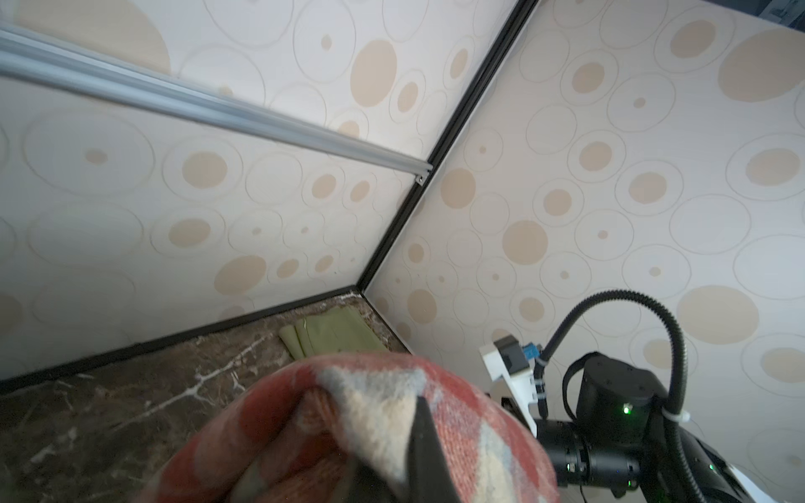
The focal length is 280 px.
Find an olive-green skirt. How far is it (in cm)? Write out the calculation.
Pixel: (336, 331)
Edge pixels: (279, 336), (370, 327)
Size in pixels = √((370 - 279)² + (336 - 327)²) = 91 px
True size ≈ 22.8 cm
Depth = focal length × true size / size in pixels = 280 × 22.8 / 91 = 70.2 cm
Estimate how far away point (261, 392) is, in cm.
8.2
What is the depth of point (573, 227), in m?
0.619
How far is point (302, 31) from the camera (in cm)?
37.5
